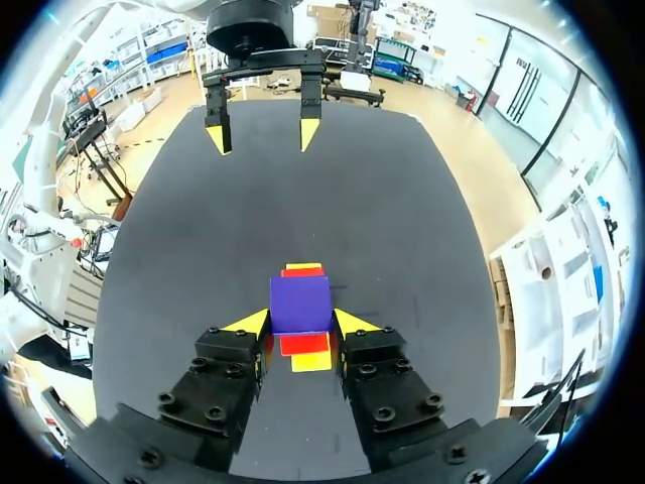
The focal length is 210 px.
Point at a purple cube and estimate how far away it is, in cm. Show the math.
Pixel: (300, 310)
Edges: (269, 306), (330, 304)
Size in the image = sqrt((330 - 269)^2 + (306 - 304)^2) = 61 px
Physical size ≈ 2.9 cm
Depth = focal length * physical size / size in the image = 210 * 2.9 / 61 = 10.0 cm
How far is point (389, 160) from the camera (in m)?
0.39
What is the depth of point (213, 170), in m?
0.35
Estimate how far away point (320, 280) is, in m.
0.10
